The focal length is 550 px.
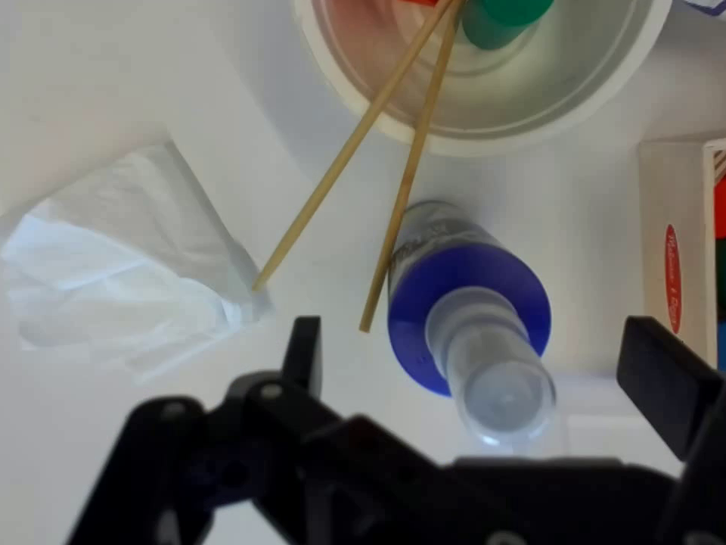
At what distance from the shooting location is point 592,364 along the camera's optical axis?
1.040 feet

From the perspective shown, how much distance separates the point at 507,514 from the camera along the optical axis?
0.244 feet

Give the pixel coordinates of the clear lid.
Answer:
(505, 397)

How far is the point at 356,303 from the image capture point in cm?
31.6

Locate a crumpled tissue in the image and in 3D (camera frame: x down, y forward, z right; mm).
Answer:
(119,250), at (-12, 287, -125)

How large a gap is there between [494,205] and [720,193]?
0.103 m

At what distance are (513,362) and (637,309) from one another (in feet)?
0.677

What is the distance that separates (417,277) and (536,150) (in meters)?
0.138

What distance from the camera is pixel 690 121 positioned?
0.288m

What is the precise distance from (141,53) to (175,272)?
0.376 ft

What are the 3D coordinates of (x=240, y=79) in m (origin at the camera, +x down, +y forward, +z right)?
(-0.101, 0.290, -0.064)

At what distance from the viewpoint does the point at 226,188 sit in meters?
0.303

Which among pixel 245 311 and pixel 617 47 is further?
pixel 245 311

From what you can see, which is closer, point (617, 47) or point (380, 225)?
point (617, 47)

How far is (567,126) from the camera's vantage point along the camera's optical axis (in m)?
0.236

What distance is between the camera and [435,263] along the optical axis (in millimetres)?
196

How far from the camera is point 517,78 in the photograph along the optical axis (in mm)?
276

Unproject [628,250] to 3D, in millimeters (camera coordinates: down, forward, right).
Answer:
(-12, 304, 146)

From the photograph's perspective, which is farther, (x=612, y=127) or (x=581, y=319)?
(x=581, y=319)
